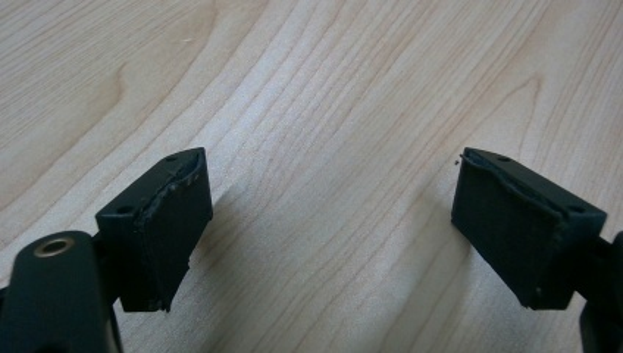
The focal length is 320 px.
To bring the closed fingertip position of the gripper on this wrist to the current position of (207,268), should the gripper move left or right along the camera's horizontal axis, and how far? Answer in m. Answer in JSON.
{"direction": "left", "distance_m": 0.035}

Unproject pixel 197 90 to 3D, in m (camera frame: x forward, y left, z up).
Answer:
(0.121, 0.043, 0.033)

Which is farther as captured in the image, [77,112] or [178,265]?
[77,112]

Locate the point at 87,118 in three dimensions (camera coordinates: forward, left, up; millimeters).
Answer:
(115, 81, 21)

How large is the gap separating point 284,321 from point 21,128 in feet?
0.375

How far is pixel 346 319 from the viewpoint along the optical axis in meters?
0.088

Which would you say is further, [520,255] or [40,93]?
[40,93]

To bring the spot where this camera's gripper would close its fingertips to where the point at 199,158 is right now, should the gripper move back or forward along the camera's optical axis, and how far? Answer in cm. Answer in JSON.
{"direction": "back", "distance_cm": 2.2}

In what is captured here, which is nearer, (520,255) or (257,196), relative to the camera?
(520,255)

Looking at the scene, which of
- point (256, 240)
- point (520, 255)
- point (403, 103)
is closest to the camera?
point (520, 255)

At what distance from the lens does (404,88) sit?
0.122m

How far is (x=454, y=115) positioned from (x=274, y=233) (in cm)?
7.8

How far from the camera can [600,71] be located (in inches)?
5.01

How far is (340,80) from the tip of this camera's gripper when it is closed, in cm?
3.7

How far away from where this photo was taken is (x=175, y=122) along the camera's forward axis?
0.115m

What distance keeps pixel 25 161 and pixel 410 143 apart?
0.132m

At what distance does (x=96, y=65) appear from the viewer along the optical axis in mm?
125

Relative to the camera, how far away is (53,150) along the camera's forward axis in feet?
0.358

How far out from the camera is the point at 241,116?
0.380 ft

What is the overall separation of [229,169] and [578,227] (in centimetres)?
9.2

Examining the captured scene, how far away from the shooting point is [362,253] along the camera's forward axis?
0.096m

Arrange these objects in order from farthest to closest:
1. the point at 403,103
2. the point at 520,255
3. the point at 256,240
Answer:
the point at 403,103, the point at 256,240, the point at 520,255

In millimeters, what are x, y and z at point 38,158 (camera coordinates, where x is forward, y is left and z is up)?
(108, 93, 6)

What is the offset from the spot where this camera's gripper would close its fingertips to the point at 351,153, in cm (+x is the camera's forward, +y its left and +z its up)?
(0.2, -0.9, 0.3)

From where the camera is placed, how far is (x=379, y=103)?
0.391 feet
